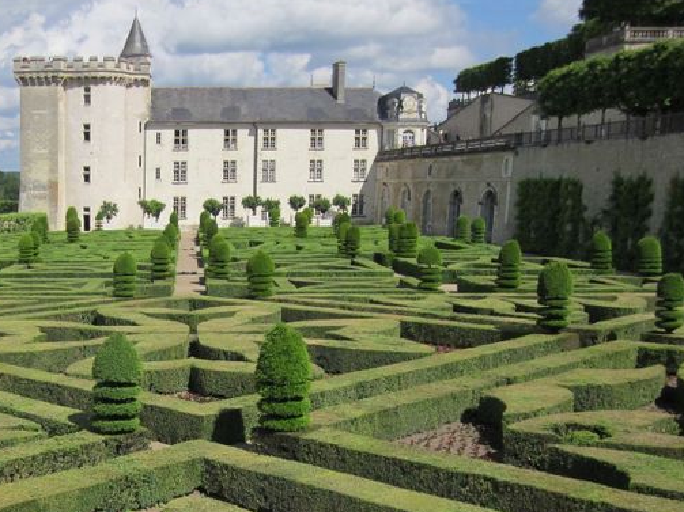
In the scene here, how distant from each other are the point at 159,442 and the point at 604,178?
29.1 m

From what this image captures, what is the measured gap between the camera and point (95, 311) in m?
18.3

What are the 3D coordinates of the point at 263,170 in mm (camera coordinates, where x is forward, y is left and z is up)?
(63641, 5726, 6220)

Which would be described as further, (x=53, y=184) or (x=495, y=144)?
(x=53, y=184)

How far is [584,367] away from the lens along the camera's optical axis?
14.3 metres

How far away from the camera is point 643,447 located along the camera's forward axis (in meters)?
9.84

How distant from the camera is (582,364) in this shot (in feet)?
46.9

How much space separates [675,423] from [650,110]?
29.2m

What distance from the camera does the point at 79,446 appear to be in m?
9.62

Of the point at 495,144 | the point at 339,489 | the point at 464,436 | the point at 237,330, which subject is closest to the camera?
the point at 339,489

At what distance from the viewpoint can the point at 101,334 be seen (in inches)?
625

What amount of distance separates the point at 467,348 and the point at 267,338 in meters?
7.21

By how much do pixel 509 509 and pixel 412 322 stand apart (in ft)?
29.4

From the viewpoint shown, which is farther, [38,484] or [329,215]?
[329,215]

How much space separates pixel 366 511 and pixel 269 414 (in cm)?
236

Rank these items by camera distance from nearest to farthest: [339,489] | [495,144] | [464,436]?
[339,489] → [464,436] → [495,144]

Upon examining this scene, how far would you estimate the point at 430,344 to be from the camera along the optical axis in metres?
17.1

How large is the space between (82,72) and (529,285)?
1698 inches

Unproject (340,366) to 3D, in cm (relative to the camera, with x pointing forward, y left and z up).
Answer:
(1460, 2, -184)

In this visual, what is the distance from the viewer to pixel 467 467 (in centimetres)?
893

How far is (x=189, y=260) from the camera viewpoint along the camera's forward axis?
116ft

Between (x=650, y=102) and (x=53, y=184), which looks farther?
(x=53, y=184)

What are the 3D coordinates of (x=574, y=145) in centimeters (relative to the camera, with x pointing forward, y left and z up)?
(3910, -1039, 492)
